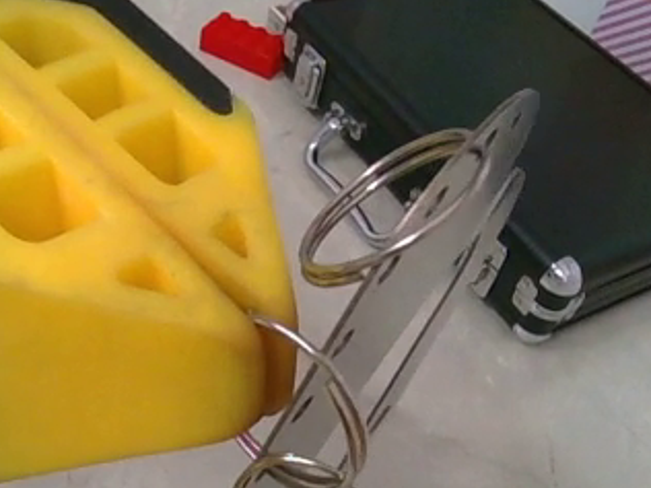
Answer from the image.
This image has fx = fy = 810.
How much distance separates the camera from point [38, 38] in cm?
10.5cm

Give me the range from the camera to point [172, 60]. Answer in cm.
10.8cm

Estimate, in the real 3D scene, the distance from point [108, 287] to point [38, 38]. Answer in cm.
4.4cm

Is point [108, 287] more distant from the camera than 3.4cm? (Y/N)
Y

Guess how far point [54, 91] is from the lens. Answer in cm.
9.6cm

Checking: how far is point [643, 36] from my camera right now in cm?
67.1cm

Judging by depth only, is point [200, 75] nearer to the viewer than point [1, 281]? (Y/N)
N

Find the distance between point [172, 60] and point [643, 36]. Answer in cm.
64.1cm

